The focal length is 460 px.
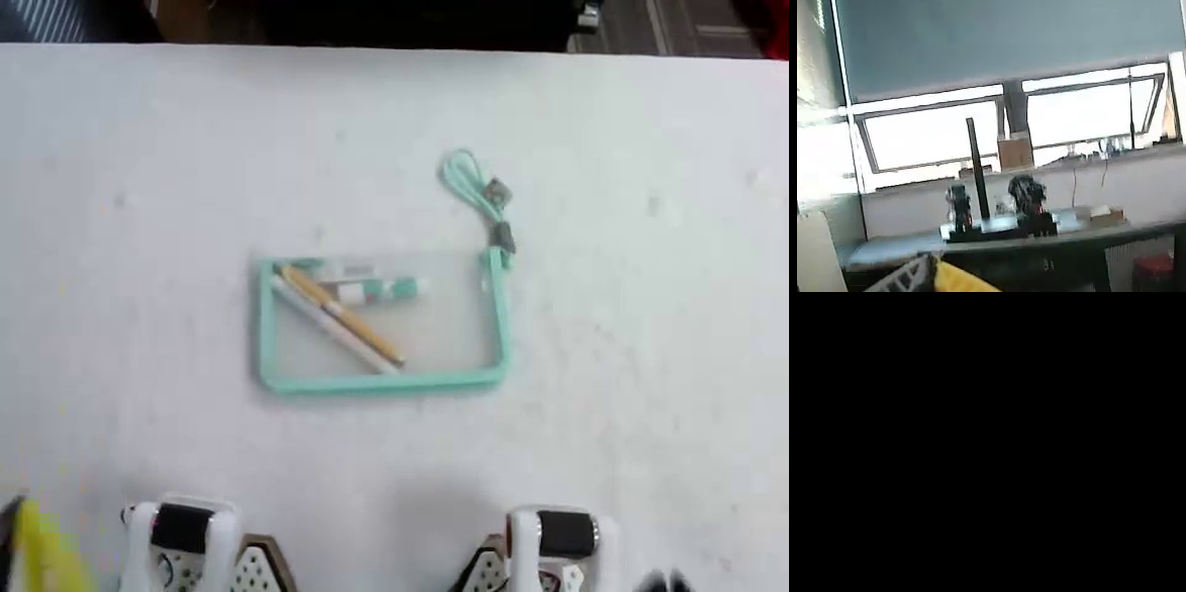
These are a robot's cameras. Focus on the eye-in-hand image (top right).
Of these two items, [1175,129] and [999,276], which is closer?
[999,276]

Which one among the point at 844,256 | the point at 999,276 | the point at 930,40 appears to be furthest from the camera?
the point at 930,40

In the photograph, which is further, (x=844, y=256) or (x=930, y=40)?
(x=930, y=40)

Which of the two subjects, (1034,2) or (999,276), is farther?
(1034,2)

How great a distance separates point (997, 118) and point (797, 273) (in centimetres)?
130.9

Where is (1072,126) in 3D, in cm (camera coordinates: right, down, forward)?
(39.5, -9.3, 228.1)

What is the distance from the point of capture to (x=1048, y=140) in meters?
2.275

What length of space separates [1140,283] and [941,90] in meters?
1.604

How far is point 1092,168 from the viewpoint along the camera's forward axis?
2.207 m

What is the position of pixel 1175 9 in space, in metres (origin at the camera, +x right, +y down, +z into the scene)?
(0.858, -0.635, 2.254)

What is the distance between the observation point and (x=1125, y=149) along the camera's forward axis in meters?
2.270

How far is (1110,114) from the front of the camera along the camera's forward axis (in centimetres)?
229.0

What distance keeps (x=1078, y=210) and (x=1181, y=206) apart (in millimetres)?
499

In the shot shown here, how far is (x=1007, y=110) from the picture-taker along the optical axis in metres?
2.270

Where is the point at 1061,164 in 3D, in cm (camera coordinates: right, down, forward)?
(33.6, 8.9, 223.1)

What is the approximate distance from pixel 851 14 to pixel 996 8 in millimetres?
698

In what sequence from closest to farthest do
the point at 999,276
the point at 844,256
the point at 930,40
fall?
the point at 999,276 < the point at 844,256 < the point at 930,40

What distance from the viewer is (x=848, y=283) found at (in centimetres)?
172.4

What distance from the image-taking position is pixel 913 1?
222.8cm

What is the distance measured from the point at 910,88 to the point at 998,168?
576 mm

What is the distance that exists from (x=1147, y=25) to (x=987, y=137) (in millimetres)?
910

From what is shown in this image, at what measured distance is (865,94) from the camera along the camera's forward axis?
219.2 cm

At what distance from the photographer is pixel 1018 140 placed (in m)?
2.247
